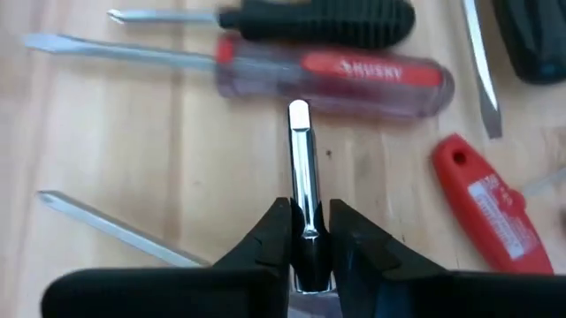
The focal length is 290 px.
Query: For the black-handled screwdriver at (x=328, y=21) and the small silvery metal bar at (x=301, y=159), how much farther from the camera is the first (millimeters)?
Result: 28
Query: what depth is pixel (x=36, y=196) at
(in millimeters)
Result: 146
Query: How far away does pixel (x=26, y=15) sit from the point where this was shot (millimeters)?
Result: 161
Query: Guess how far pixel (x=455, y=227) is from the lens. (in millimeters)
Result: 136
